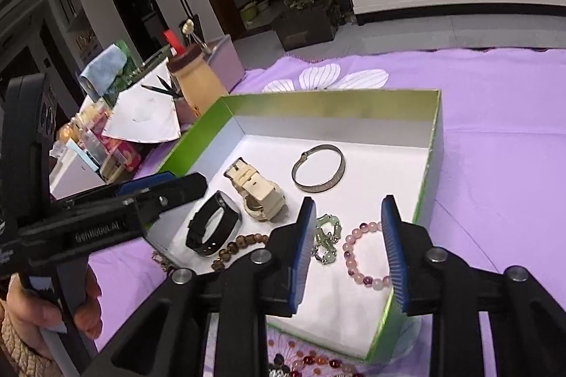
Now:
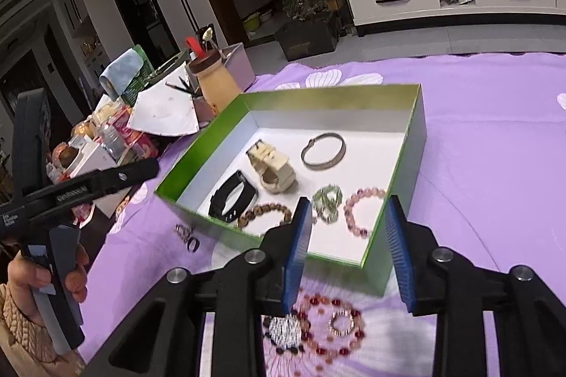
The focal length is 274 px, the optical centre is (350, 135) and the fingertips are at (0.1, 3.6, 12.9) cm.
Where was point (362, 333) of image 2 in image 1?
out of view
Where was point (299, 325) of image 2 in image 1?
out of view
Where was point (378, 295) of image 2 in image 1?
[385, 360]
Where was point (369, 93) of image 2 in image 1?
[373, 98]
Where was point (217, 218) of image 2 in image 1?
[196, 248]
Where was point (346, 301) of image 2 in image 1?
[347, 362]
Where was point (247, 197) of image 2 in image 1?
[229, 225]
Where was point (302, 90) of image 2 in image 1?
[293, 93]
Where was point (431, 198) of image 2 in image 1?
[449, 232]
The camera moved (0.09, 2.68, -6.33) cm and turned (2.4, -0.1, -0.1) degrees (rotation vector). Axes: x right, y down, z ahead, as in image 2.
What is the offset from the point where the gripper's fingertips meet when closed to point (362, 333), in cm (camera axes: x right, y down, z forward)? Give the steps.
Match in image 1: out of view, so can't triangulate
Depth ≈ 17.4 cm
Right of the camera ≈ 1.0 cm
Down from the camera ≈ 15.6 cm
From the fingertips = (right, down, depth) - fingertips = (1.0, 15.6, 17.4) - (0.1, 3.6, 12.9) = (0.9, 12.0, 4.5) cm
Would the fingertips close on that exact spot? no
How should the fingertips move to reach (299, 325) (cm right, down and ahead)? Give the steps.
Match in image 1: out of view, so can't triangulate
Depth ≈ 18.9 cm
Right of the camera ≈ -4.3 cm
Down from the camera ≈ 16.2 cm
From the fingertips = (right, down, depth) - fingertips = (-4.3, 16.2, 18.9) - (0.1, 3.6, 12.9) = (-4.4, 12.6, 6.0) cm
Would the fingertips close on that exact spot? no
